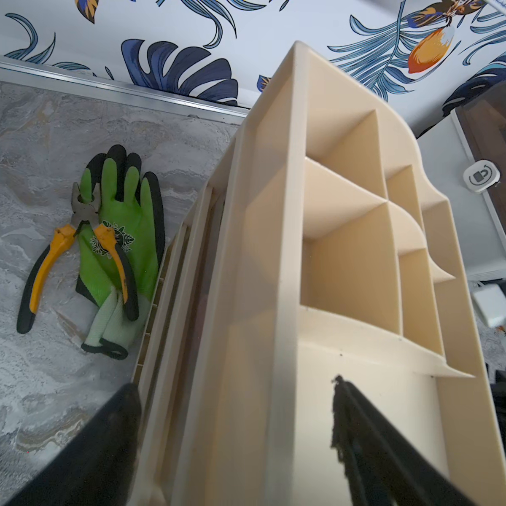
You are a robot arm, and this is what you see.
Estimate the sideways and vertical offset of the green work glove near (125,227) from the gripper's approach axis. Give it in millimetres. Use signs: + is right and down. -136, 53
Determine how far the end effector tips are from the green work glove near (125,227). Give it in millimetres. 286
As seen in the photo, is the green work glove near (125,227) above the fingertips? yes
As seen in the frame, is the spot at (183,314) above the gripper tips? yes
